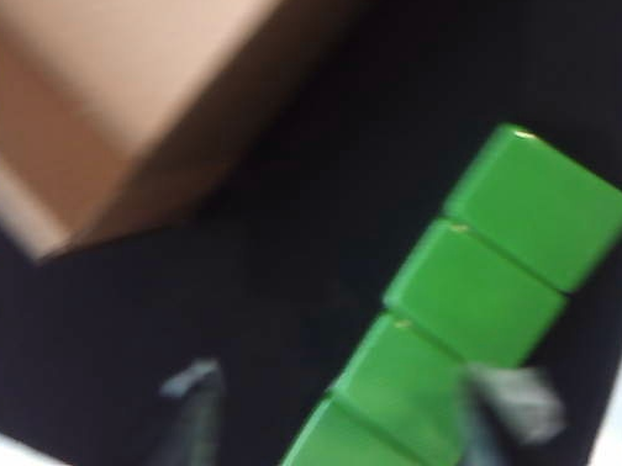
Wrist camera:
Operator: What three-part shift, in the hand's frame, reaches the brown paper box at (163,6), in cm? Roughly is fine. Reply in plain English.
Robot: Relative to the gripper's fingertips, the brown paper box is positioned 8 cm to the left, 3 cm up and 15 cm forward.
